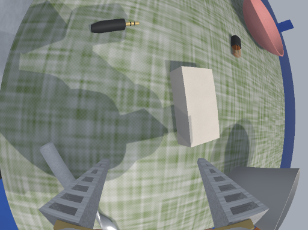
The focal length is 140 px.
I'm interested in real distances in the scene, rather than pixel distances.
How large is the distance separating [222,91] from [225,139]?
5.7 centimetres

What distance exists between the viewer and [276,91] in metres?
0.25

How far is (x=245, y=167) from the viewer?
154 mm

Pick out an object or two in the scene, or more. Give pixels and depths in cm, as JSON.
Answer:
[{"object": "cup", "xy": [269, 191], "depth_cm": 9.5}, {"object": "bowl", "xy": [258, 27], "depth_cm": 16.3}, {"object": "block", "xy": [195, 105], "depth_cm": 11.2}, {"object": "plug", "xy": [111, 26], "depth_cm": 9.3}]

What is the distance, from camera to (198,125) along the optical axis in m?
0.11

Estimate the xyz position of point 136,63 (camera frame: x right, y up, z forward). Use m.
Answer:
(-0.014, 0.042, 0.111)

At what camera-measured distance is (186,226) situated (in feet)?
0.43

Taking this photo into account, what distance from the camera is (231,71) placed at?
16.5cm

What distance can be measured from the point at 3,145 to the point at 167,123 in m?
0.14

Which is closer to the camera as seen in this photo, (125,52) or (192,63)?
(125,52)

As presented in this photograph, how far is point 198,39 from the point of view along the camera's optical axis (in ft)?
0.46

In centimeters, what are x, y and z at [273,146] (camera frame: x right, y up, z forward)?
(26.6, -7.2, 23.7)

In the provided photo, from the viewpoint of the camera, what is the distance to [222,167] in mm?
153

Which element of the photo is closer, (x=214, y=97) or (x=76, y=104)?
(x=76, y=104)

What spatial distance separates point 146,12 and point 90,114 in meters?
0.11

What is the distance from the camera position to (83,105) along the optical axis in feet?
0.31

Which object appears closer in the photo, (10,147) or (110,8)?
(10,147)

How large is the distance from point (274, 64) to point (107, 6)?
0.39 m
